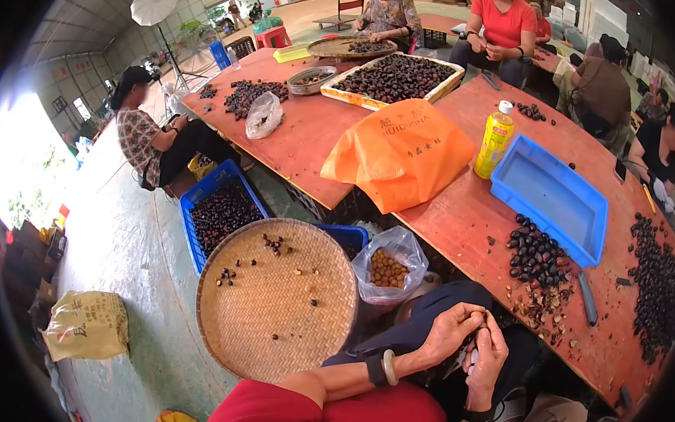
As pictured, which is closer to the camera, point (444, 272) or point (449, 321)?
point (449, 321)

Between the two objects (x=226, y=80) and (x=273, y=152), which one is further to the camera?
(x=226, y=80)

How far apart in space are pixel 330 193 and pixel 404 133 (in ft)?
0.807

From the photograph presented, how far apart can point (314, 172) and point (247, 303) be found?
494 millimetres

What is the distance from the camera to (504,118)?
1.228 feet

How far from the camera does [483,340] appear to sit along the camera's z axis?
274mm

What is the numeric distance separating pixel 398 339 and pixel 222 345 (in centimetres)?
60.6

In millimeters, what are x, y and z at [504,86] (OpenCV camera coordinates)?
(721, -540, 715)

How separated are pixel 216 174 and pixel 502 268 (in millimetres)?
1356

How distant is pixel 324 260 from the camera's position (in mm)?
763

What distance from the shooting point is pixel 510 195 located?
1.385 ft

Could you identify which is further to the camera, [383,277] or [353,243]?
[353,243]

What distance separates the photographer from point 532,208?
1.283ft

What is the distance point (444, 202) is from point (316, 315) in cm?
48.9

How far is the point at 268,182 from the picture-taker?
1.211m

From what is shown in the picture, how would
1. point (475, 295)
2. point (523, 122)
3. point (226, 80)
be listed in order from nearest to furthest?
point (475, 295) → point (523, 122) → point (226, 80)

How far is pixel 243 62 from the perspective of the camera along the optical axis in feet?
4.838

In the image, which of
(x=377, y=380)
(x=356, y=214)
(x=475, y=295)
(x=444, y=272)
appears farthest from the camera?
(x=356, y=214)

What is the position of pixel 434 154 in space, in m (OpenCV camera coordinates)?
(0.229, -0.133, 0.509)

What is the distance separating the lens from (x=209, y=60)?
2.275 meters

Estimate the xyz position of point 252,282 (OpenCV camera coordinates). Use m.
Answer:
(-0.299, 0.252, 0.755)

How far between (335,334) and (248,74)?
1.485 metres

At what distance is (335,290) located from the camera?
69.5cm
